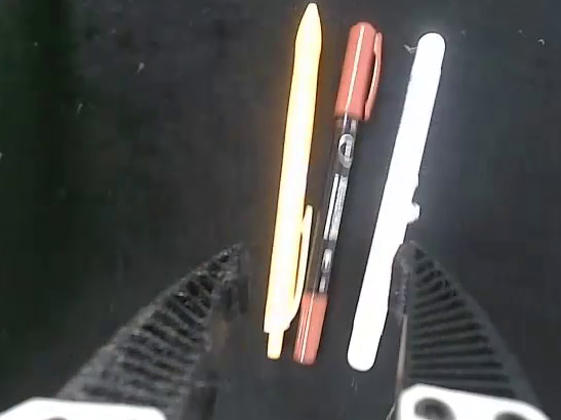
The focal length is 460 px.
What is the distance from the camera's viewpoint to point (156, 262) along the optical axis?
192mm

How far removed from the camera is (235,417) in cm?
19.1

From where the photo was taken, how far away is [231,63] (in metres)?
0.200

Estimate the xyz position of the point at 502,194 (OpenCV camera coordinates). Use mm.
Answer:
(99, -7, 207)

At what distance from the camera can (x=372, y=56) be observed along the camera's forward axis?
20.0 cm

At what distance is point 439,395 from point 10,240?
0.173 meters

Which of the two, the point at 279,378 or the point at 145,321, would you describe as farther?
the point at 279,378

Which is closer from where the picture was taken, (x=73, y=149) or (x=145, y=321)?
(x=145, y=321)

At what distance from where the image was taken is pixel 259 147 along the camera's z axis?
7.81 inches

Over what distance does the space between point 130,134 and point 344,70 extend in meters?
0.093

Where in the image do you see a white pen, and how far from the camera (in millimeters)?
(399, 179), 199 millimeters

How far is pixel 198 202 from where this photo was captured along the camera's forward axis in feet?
0.638

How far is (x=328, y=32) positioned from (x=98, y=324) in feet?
0.512

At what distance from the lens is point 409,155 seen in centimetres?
20.0

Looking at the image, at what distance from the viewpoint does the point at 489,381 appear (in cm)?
8.3

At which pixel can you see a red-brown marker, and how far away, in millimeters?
[339, 165], 197 millimeters

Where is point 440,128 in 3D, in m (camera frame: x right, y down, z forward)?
(0.071, -0.036, 0.206)

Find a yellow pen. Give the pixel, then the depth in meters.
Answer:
[294,179], 0.191 meters

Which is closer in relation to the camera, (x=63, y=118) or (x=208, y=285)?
(x=208, y=285)

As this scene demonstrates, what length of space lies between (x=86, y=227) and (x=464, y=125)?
16.7cm
